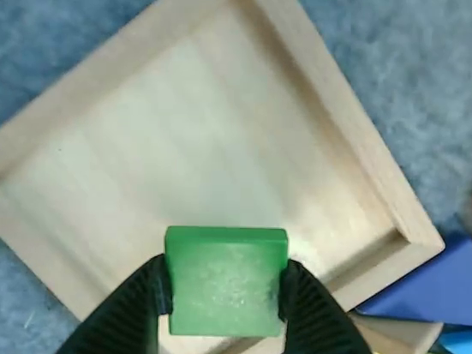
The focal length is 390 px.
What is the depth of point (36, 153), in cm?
12.6
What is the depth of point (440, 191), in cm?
14.1
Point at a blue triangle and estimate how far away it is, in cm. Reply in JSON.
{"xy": [441, 284], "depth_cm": 13.9}
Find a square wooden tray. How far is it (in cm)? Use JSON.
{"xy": [208, 138], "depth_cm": 13.0}
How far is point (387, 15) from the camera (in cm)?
12.4
